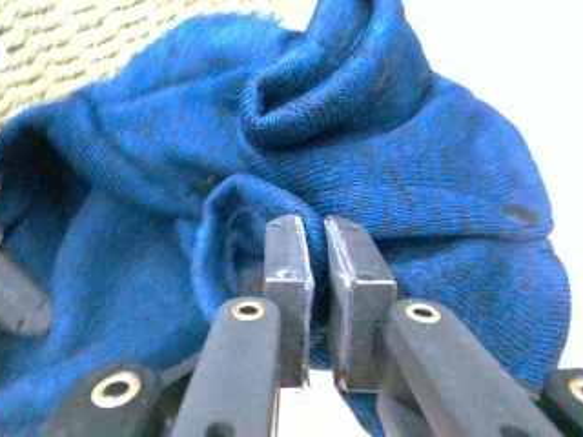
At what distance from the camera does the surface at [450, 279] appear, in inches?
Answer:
4.0 inches, roughly.
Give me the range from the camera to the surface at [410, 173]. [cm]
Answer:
About 12.5 centimeters.
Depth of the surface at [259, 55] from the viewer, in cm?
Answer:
16.1 centimeters.
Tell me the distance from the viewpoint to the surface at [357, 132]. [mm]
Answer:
The surface at [357, 132] sits about 136 millimeters away.
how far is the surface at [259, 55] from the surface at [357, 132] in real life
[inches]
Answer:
Just about 2.3 inches.
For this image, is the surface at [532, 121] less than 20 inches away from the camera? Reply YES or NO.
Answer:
YES
